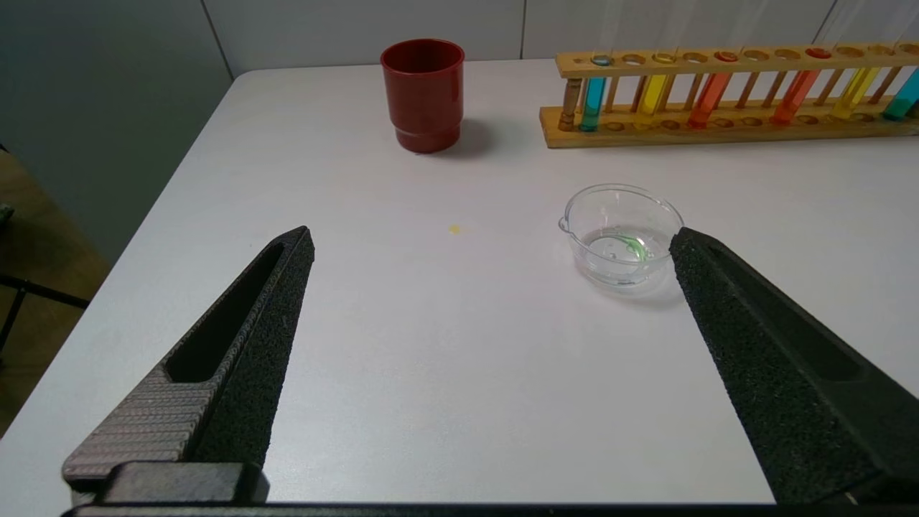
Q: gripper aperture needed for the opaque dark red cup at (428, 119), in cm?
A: 7.3 centimetres.
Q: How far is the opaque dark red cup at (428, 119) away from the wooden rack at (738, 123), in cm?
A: 32.8 centimetres.
